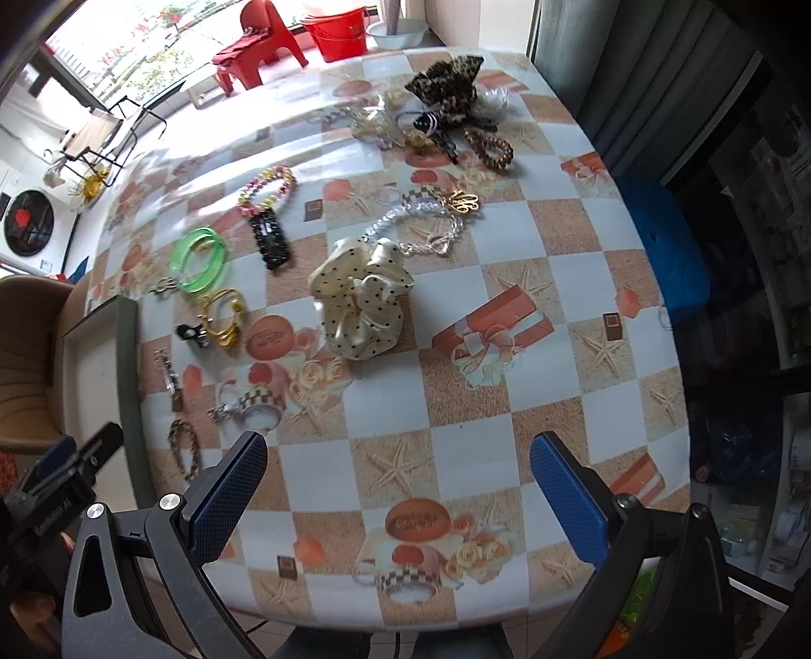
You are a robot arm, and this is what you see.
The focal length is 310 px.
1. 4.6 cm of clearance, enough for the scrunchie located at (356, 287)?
no
